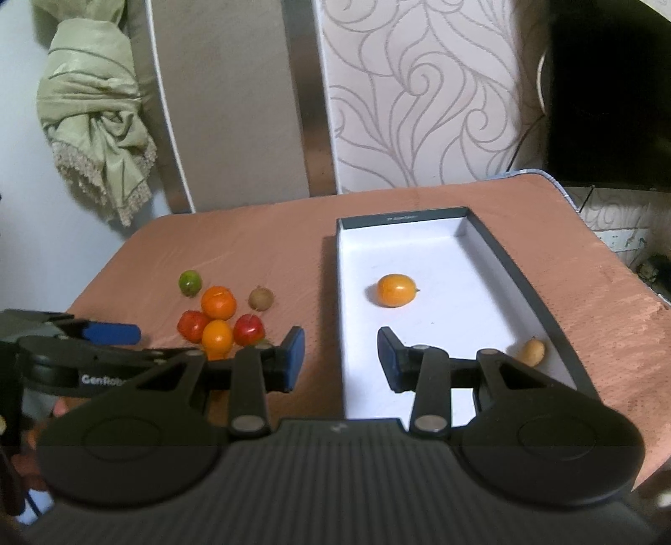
depth of the spot at pixel (196, 120) relative to the spot at pixel (463, 334), how much more
[cm] Don't use digits.

twenty-eight centimetres

Tell me the distance between the camera and the spot at pixel (569, 219). [cm] Don't use digits.

forty-two centimetres

From where this photo was taken, how far away is the spot at pixel (378, 179), in cm? Don't use digits.

sixty-seven centimetres

